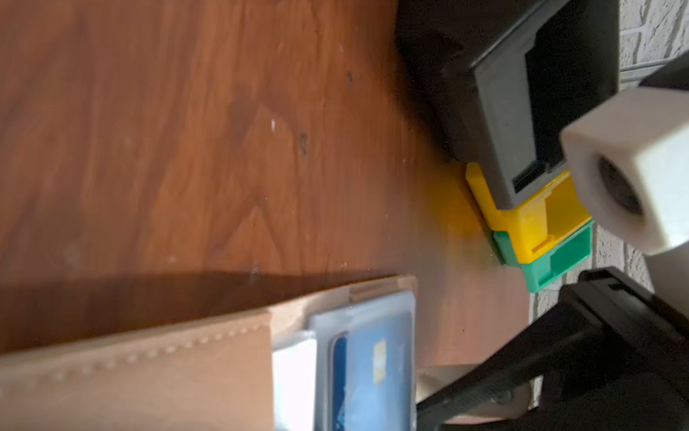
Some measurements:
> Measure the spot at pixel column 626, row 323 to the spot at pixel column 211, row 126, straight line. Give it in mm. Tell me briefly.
About 152 millimeters apart.
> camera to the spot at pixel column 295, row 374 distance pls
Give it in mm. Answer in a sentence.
It's about 93 millimeters away.
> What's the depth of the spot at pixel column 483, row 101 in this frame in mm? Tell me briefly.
About 145 millimeters from the camera.
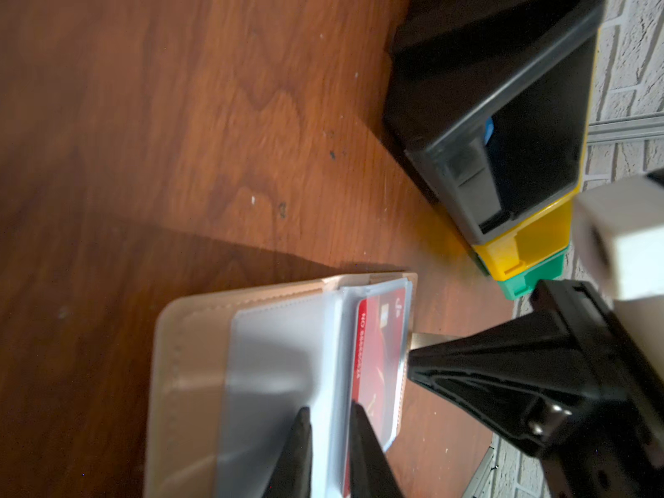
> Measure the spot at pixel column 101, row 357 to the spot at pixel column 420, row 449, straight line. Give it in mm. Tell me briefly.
About 264 millimeters apart.
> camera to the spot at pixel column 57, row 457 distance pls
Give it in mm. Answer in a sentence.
It's about 57 millimeters away.
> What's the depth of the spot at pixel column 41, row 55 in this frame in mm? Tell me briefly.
About 54 millimeters from the camera.
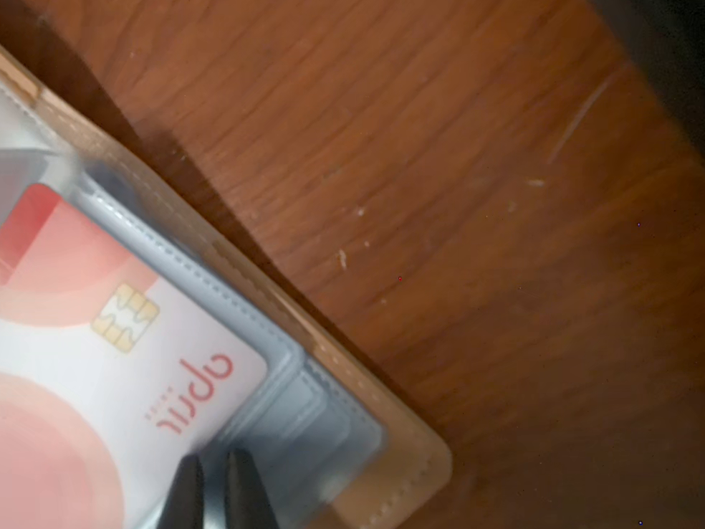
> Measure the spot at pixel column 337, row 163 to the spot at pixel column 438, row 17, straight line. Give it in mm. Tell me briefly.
About 28 millimeters apart.
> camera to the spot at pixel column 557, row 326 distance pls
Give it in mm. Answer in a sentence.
It's about 96 millimeters away.
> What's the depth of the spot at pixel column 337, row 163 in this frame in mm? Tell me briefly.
About 91 millimeters from the camera.
